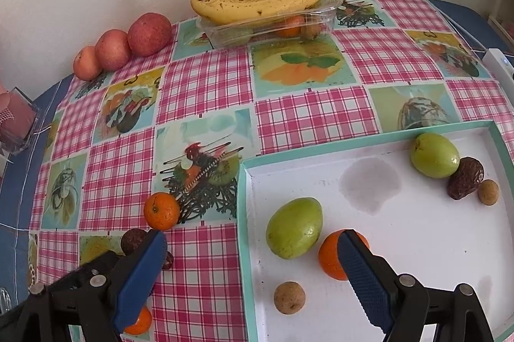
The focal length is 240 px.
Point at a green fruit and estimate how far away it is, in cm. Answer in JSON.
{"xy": [295, 227], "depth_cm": 16.1}
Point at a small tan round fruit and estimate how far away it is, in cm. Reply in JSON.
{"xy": [288, 296], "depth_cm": 15.3}
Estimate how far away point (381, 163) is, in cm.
19.6
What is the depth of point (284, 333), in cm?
15.8
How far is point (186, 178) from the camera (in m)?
0.237
